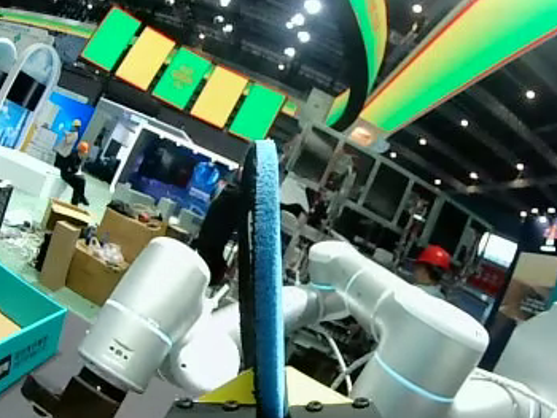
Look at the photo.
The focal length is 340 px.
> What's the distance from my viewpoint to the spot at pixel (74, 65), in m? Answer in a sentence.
I'd estimate 6.06 meters.
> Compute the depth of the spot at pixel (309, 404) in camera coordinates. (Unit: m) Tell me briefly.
Maybe 0.08 meters.
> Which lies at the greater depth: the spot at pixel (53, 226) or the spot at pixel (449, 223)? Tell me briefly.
the spot at pixel (53, 226)
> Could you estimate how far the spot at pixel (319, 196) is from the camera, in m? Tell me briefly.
About 2.45 meters.
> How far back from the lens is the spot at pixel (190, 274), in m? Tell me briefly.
0.39 meters.
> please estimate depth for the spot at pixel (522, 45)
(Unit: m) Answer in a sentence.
I'd say 3.22 meters.
